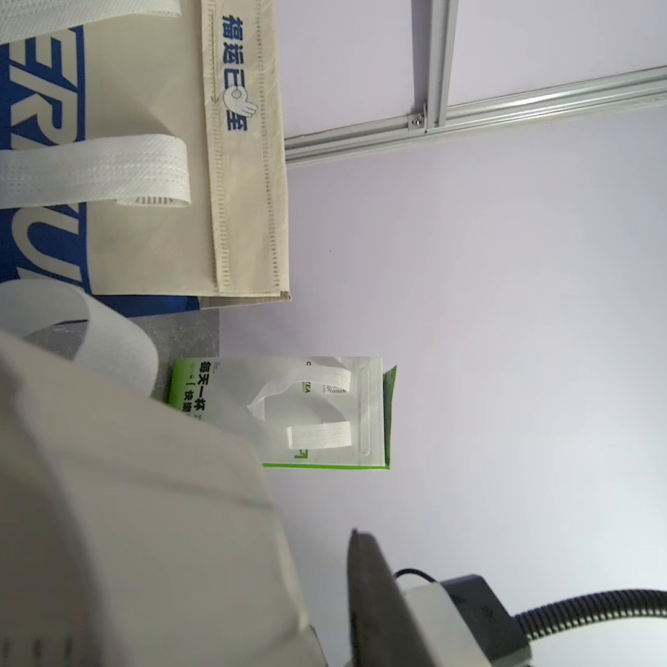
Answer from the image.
Input: Tell me how far the end effector's fingertips are from the bag at pixel (308,407).
a. 37.7 cm
b. 63.4 cm
c. 13.3 cm
d. 22.4 cm
Output: a
